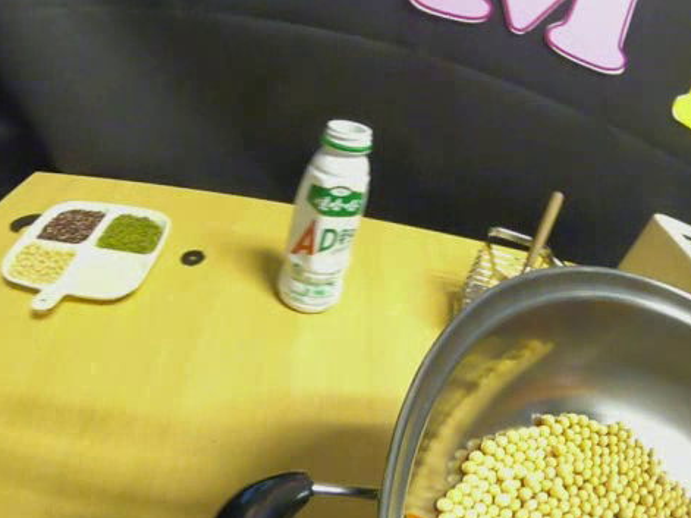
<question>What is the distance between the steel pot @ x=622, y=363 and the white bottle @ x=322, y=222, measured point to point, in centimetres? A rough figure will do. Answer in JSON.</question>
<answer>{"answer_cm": 27}</answer>
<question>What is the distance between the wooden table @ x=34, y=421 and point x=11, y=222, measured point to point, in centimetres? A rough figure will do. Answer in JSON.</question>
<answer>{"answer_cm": 32}</answer>
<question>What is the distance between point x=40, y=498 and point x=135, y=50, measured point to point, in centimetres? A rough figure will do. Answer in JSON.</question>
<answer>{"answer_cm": 60}</answer>
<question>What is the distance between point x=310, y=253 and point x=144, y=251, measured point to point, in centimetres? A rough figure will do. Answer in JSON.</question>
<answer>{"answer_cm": 18}</answer>
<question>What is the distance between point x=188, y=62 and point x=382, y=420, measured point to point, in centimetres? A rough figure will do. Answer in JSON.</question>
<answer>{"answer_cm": 55}</answer>
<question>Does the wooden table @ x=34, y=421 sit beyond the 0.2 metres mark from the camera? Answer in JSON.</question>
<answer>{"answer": true}</answer>
